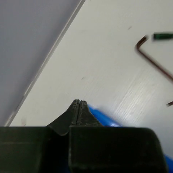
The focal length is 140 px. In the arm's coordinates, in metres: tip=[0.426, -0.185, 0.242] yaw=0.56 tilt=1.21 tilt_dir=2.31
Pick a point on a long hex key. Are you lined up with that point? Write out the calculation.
Long hex key: pixel (162, 69)
Going straight down, the gripper lands at: (124, 118)
Offset right in the picture: about 0.101 m
Offset up in the picture: about 0.115 m
Picture right, in the arm's axes = (cos(yaw), sin(yaw)) = (cos(0.56), sin(0.56)) = (0.847, 0.531)
Picture up, in the arm's axes = (-sin(yaw), cos(yaw)) = (-0.531, 0.847)
Move = offset right * picture right + offset up * picture up = 0.101 * (0.847, 0.531) + 0.115 * (-0.531, 0.847) = (0.024, 0.151) m
Target = tip + move = (0.426, -0.185) + (0.024, 0.151) = (0.450, -0.034) m
Distance to move = sqrt(0.024^2 + 0.151^2) = 0.153 m
Lined up (within 0.02 m)? 0.153 >= 0.02, so no
